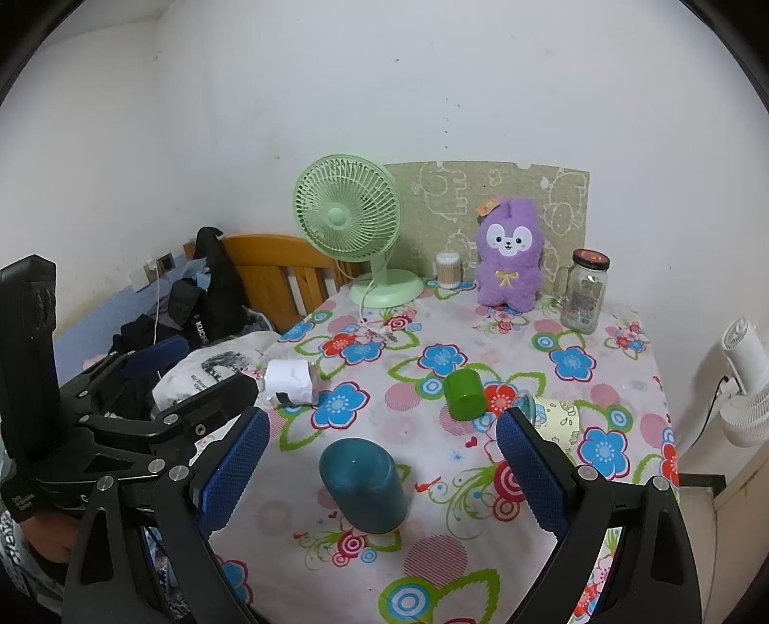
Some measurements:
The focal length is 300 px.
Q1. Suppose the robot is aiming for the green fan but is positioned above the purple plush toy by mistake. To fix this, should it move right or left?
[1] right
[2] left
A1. 2

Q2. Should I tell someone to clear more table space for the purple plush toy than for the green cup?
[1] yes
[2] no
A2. 1

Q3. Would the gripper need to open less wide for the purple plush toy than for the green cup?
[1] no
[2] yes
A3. 1

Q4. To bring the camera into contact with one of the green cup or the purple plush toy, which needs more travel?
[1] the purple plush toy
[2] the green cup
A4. 1

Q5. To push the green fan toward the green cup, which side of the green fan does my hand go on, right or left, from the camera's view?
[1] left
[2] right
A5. 1

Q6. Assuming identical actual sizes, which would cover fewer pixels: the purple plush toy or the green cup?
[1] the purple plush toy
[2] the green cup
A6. 1

